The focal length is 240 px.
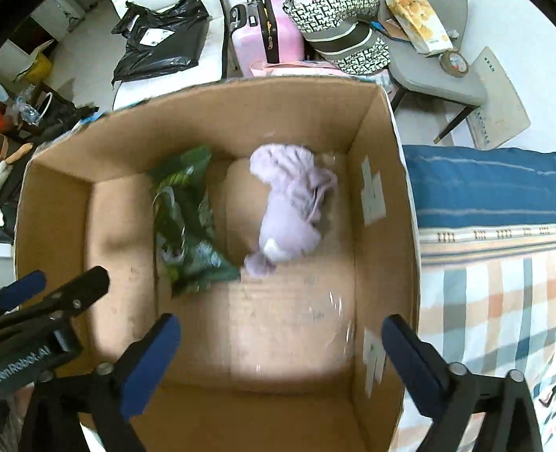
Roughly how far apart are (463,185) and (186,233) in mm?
285

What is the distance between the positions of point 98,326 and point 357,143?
33.7 cm

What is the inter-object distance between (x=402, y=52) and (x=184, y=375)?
0.975m

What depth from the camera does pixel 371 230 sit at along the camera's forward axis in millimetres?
170

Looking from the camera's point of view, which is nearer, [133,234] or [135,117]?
[135,117]

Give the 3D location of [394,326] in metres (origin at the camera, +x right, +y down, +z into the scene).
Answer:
(0.048, 0.041, 0.087)

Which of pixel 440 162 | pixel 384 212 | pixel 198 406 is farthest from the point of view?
pixel 440 162

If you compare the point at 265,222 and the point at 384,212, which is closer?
the point at 384,212

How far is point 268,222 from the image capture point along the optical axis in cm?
18.2

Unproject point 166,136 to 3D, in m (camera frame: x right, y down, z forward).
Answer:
(-0.091, -0.076, 0.178)

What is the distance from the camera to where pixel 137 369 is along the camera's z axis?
6.1 cm

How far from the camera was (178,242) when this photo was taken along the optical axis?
0.603 ft

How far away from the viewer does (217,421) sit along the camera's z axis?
14.8 cm

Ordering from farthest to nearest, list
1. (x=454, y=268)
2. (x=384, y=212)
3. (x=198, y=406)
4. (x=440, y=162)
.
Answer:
(x=440, y=162) → (x=454, y=268) → (x=198, y=406) → (x=384, y=212)

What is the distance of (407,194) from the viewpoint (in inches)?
4.48

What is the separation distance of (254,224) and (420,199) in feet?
0.552

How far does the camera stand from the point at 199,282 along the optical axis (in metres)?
0.194

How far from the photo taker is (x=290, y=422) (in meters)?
0.149

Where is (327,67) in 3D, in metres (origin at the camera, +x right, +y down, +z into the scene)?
(0.161, -0.528, 0.677)

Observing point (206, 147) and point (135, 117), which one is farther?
point (206, 147)

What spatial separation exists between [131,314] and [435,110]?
1381 mm

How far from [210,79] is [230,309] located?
67.3 centimetres

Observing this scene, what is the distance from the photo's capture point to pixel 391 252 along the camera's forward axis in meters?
0.136
